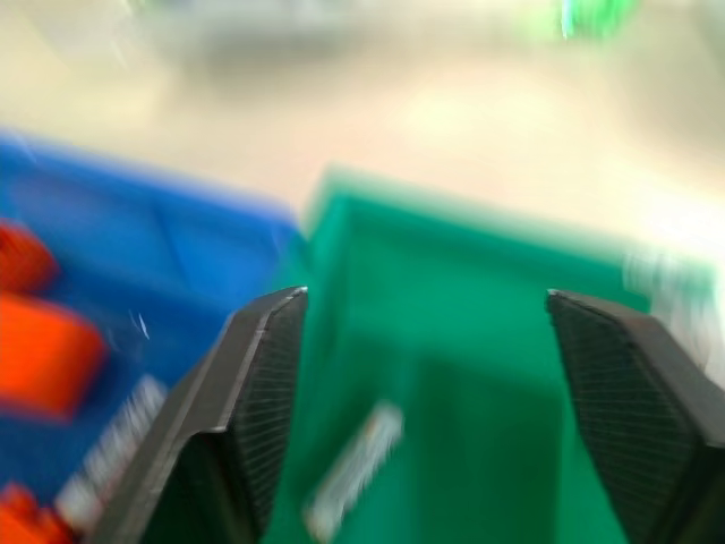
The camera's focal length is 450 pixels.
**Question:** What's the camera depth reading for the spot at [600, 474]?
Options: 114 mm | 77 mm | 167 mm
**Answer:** 77 mm

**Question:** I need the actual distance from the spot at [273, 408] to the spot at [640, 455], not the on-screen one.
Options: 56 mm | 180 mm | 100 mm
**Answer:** 56 mm

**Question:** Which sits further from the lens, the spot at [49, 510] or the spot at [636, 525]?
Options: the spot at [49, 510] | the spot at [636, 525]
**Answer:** the spot at [49, 510]

